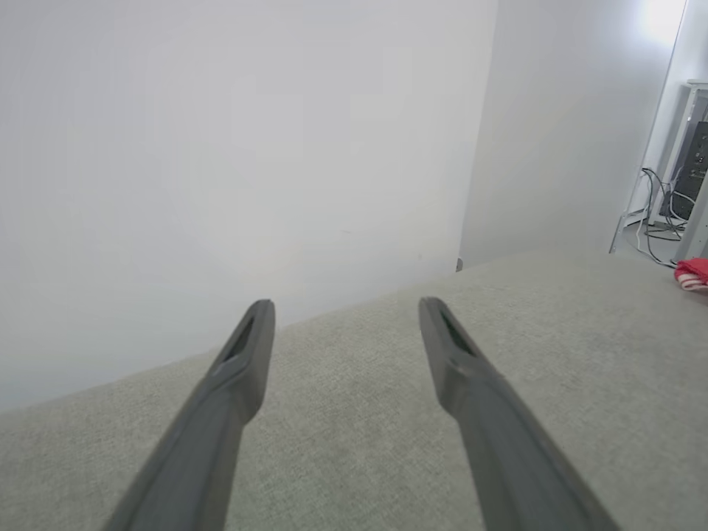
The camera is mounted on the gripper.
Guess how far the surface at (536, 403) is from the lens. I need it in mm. 219
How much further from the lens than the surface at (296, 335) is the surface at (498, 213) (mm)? 405
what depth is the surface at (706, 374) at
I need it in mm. 246
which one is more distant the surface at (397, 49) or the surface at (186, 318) surface at (397, 49)
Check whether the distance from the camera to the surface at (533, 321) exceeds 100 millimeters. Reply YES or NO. YES
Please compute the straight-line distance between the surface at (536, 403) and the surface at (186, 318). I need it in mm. 337
